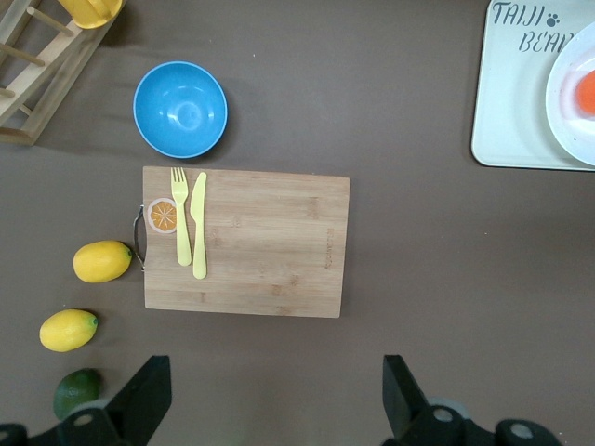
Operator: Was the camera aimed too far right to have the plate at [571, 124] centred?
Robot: No
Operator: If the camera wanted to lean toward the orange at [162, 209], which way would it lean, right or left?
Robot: Left
